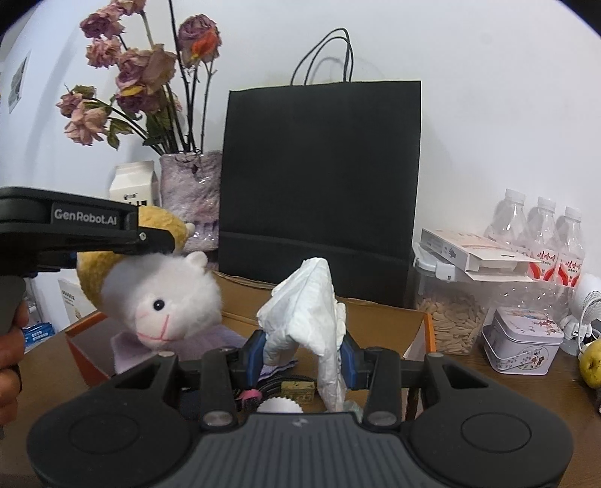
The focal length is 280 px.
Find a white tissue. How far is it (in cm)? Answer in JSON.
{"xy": [303, 314], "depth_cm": 11.6}
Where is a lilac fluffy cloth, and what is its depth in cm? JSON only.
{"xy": [130, 351], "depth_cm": 17.6}
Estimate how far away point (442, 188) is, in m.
0.361
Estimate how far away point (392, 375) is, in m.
0.076
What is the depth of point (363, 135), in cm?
27.1
